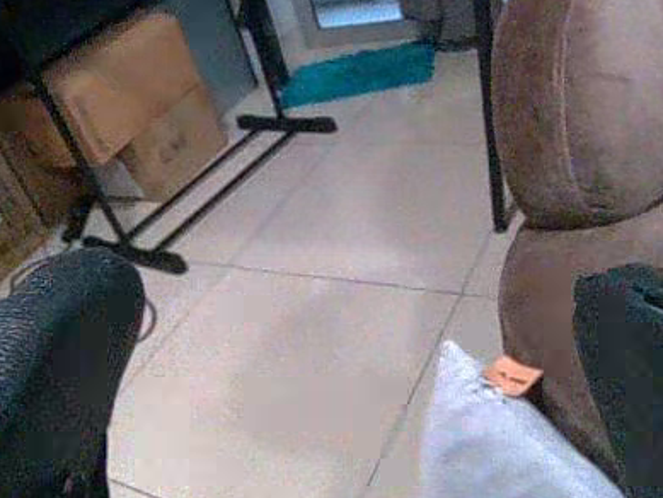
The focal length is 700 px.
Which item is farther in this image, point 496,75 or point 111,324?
point 496,75

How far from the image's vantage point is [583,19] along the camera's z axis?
68.6 cm

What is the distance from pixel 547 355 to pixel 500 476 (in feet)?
0.45

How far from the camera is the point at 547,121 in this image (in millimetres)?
701

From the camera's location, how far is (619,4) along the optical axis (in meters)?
0.69

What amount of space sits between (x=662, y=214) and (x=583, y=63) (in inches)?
7.32

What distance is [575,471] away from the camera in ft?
1.77

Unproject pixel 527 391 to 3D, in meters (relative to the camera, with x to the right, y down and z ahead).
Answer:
(0.176, 0.128, 0.630)

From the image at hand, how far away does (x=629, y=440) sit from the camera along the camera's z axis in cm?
8.7

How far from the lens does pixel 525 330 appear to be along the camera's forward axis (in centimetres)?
69.1

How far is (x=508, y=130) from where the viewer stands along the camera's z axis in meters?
0.73

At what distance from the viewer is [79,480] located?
0.08m

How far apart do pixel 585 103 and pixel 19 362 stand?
0.71 meters

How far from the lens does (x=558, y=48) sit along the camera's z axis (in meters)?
0.69

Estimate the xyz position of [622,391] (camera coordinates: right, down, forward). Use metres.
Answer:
(0.037, 0.018, 0.089)

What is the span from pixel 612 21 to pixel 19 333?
0.73 meters

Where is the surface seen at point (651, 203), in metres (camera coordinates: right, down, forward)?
(0.351, -0.050, 0.767)

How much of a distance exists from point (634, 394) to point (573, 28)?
0.68 meters

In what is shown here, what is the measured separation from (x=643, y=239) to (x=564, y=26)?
228 millimetres
